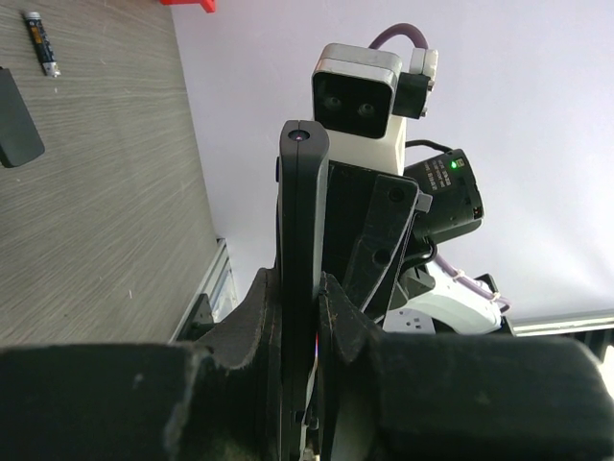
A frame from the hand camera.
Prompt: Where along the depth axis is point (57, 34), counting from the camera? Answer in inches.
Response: That's 12 inches.

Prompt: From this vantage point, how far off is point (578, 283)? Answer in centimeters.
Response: Somewhere near 85 centimeters.

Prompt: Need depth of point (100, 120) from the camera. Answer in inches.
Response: Roughly 14 inches from the viewpoint.

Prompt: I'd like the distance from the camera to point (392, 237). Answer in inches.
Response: Roughly 7 inches from the viewpoint.

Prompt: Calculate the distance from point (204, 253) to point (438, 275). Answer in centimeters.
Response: Just about 41 centimeters.

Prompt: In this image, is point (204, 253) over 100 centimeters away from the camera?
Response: no

